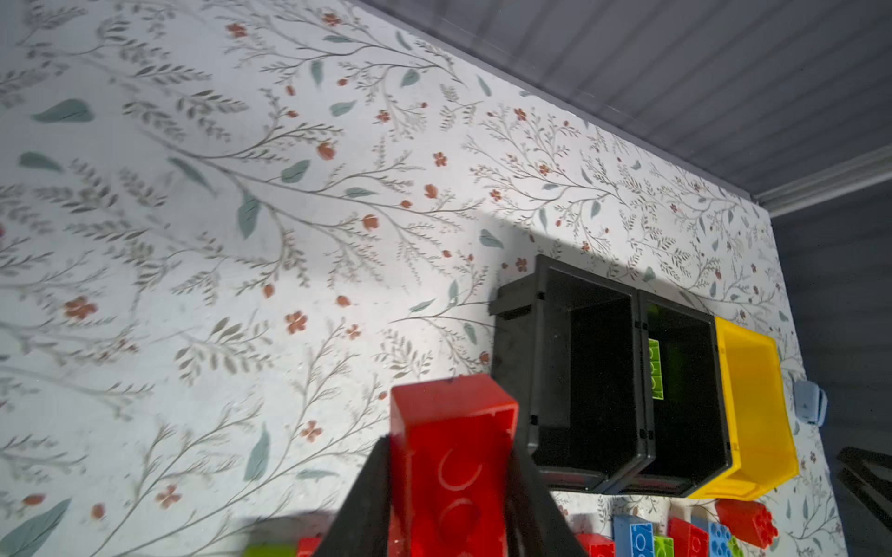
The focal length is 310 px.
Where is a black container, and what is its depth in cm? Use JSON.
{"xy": [568, 354], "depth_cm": 34.4}
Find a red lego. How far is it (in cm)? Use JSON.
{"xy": [744, 517], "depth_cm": 36.0}
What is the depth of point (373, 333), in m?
0.27
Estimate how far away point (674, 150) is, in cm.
56.5
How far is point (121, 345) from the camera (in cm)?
20.6
